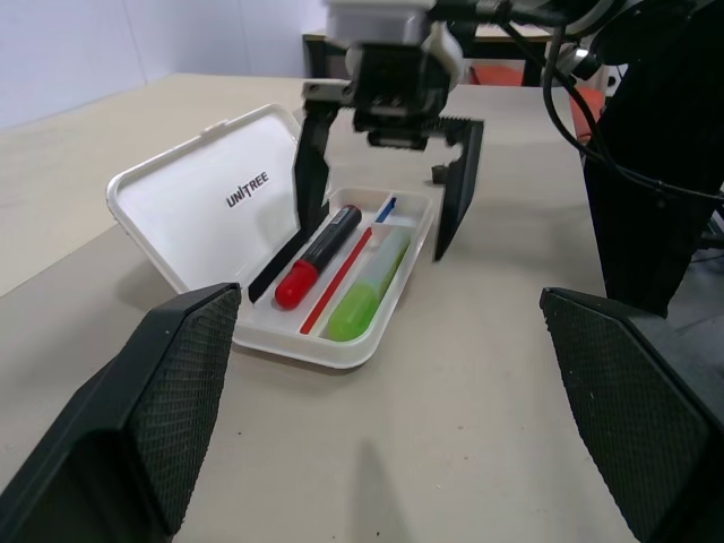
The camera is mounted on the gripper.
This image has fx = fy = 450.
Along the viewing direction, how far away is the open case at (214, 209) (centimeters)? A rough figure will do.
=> 27 centimeters.
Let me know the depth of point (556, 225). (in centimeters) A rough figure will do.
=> 36 centimeters.
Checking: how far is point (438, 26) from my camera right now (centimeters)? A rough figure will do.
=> 20 centimeters.
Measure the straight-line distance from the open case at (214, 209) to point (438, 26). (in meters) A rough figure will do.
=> 0.16 meters.
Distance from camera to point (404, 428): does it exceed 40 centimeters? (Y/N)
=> N.
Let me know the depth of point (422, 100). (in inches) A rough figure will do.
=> 8 inches.
